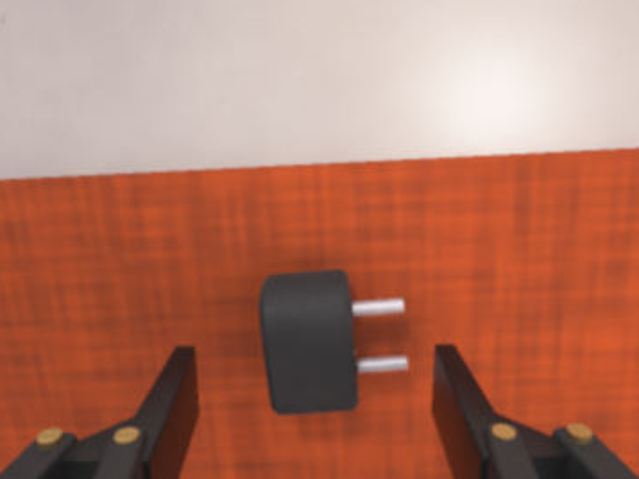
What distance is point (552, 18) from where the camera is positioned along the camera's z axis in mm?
157

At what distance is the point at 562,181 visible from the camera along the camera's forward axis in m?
0.170

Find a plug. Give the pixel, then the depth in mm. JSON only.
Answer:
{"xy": [315, 342], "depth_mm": 160}

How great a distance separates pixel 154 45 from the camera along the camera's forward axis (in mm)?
162

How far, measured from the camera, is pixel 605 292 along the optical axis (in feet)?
0.596

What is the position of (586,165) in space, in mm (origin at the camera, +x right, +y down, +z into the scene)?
(79, -22, 168)

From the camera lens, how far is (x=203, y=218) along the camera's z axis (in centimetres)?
17.6

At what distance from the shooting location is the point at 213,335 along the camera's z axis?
189 millimetres

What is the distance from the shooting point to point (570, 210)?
6.81 inches

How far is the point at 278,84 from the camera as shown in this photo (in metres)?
0.165
